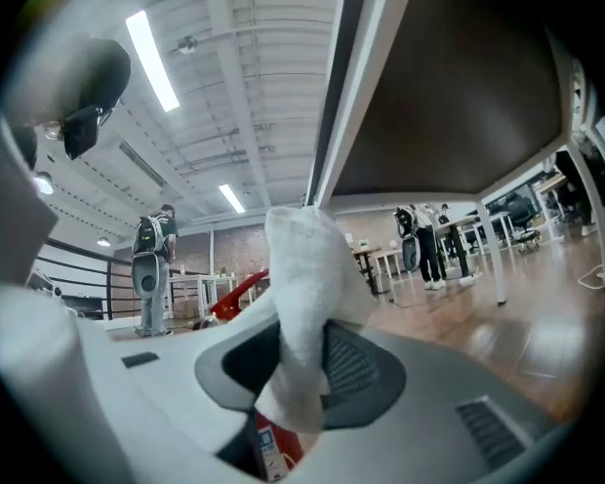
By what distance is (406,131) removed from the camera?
8.69 inches

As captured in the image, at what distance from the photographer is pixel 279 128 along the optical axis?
2.238 m

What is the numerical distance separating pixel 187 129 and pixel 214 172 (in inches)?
47.24

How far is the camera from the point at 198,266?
13.471 ft

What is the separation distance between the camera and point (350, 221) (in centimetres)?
481.5

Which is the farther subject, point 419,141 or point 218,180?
point 218,180

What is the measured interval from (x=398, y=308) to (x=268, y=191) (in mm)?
4079

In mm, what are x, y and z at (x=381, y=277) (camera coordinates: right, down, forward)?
(1338, 610, 2300)

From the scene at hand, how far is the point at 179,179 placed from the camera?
2.600 meters

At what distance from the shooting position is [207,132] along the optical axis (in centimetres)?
193.0

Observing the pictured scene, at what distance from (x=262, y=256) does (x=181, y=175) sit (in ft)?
9.979

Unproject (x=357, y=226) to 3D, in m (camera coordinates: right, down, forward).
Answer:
(1.860, -0.508, 4.766)

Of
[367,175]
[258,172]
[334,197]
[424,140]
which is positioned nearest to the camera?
[424,140]

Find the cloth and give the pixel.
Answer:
(308, 266)

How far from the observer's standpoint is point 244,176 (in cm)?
328.7

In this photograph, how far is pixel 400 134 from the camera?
23.0 cm

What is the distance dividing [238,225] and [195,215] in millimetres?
1553

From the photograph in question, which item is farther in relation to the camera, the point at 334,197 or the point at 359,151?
the point at 334,197
